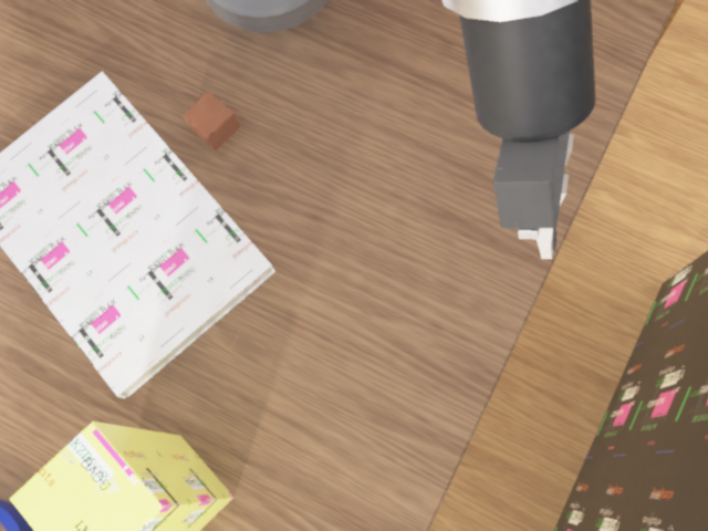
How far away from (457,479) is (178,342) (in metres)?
0.860

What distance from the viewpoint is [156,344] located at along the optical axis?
0.681m

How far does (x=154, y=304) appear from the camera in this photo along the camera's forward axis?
27.13 inches

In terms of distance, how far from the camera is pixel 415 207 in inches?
28.34

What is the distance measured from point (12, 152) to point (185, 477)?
1.122 ft

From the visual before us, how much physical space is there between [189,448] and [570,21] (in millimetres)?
451

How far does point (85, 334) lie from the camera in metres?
0.686

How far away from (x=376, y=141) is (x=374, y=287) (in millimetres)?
131

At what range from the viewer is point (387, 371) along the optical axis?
2.257ft

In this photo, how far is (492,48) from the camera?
396mm

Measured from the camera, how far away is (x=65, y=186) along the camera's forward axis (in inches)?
28.30

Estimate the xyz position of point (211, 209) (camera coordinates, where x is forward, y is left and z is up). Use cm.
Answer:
(70.6, 12.0, 4.7)

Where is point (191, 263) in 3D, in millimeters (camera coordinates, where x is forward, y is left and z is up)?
(696, 135, 1)

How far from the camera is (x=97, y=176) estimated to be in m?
0.719

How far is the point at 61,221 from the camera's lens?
71.1 centimetres

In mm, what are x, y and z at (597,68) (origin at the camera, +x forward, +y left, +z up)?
(741, -213, 173)

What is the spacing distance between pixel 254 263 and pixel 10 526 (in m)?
0.281

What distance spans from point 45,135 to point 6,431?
0.842ft
